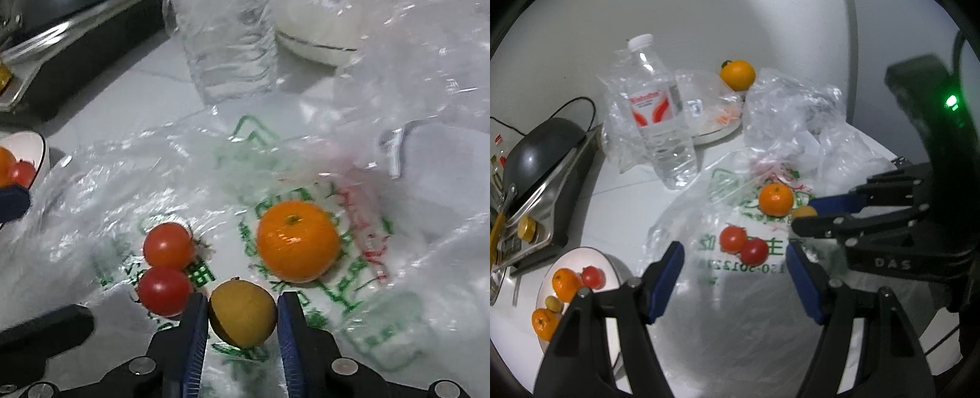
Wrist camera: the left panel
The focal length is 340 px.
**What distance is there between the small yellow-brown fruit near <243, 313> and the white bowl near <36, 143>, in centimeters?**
26.6 cm

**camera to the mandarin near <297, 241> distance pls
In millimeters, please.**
150 mm

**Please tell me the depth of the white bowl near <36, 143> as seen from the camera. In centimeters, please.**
27.0 cm

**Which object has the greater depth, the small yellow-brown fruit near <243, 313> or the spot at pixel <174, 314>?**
the spot at pixel <174, 314>

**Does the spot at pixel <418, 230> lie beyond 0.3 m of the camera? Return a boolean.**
false

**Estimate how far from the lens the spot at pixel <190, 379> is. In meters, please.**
0.078 m

